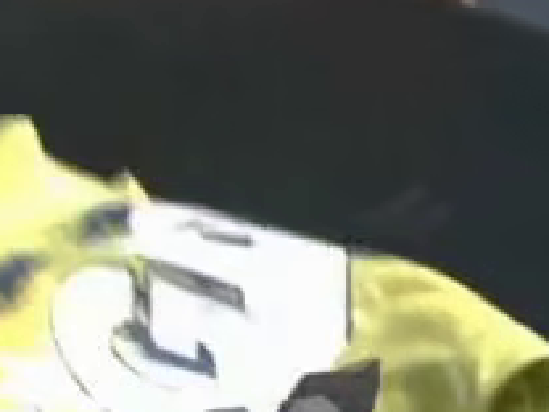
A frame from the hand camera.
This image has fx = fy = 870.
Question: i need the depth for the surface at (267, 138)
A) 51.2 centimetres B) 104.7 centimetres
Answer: A

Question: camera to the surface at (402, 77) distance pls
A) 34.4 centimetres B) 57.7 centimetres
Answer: B

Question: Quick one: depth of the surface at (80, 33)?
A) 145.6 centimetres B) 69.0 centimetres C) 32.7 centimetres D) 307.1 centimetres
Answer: B

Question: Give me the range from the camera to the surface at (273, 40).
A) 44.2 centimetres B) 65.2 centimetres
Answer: B

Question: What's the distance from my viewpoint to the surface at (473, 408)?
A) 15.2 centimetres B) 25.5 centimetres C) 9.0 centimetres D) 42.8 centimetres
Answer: B

